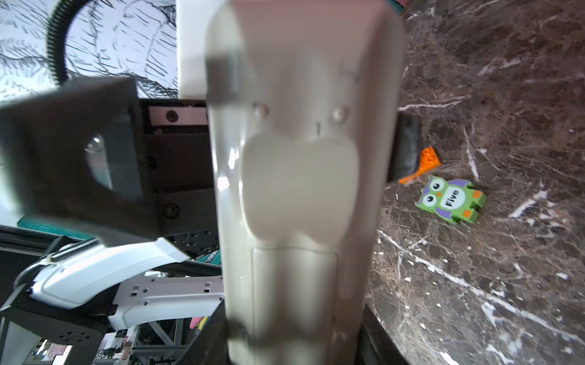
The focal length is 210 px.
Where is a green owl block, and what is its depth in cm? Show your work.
Pixel: (452, 198)
Edges: (442, 218), (461, 179)
Apparent size = sqrt((461 - 442)^2 + (218 - 179)^2) = 43 px
Real size: about 5.5 cm
Depth = focal length * real size / apparent size = 210 * 5.5 / 43 = 26.9 cm
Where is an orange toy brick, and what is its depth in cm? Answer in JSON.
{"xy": [429, 162], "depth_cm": 32.3}
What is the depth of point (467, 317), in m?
0.238
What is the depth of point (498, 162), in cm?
26.2
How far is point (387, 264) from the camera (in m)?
0.335
